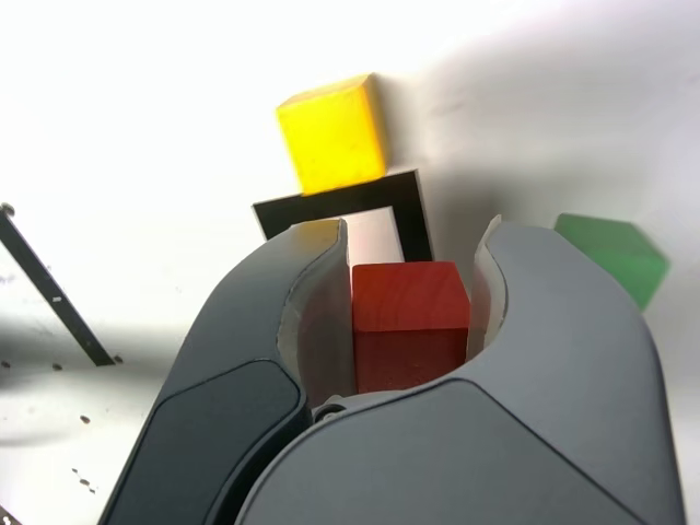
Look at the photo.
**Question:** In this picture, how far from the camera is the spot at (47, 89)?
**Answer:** Somewhere near 9.1 in.

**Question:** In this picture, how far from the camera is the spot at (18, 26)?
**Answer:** Somewhere near 8.6 in.

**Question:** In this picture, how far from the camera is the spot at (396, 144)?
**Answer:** Somewhere near 8.7 in.

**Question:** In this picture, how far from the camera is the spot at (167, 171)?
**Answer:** Somewhere near 9.8 in.

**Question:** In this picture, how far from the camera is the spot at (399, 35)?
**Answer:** Somewhere near 7.7 in.

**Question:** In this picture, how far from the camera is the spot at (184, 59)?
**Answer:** Somewhere near 8.4 in.

